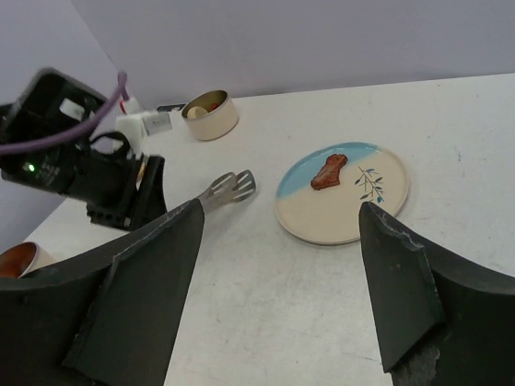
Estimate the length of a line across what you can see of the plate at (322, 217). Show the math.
Physical size ≈ 20.7 cm
Edges: (285, 228), (395, 155)
Size in pixels = √((395 - 285)² + (228 - 155)²) = 132 px
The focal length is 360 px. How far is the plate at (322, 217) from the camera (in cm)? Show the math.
Depth = focal length · physical size / size in pixels = 360 · 20.7 / 132 = 56.5 cm
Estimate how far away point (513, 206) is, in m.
0.446
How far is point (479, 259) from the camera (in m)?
0.410
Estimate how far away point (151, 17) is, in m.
0.845
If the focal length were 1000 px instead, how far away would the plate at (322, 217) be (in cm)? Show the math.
Depth = focal length · physical size / size in pixels = 1000 · 20.7 / 132 = 156.8 cm
